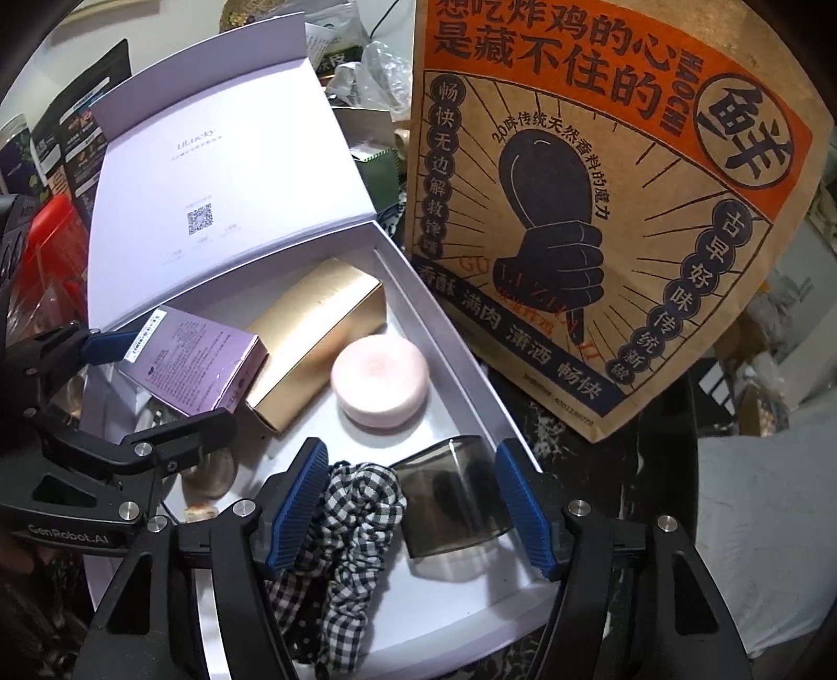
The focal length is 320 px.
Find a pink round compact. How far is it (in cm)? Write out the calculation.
Position in the image: (379, 376)
Edge pixels: (331, 381), (428, 381)
Size in the image = 428 - 331 = 97 px
True size ≈ 5.0 cm
Depth = focal length × true size / size in the image = 320 × 5.0 / 97 = 16.5 cm
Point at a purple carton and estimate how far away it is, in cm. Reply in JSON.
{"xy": [199, 364], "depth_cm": 12.9}
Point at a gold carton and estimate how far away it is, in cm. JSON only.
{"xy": [338, 303], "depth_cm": 16.9}
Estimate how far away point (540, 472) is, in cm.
9.1
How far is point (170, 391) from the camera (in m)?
0.122
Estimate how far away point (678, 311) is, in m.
0.086
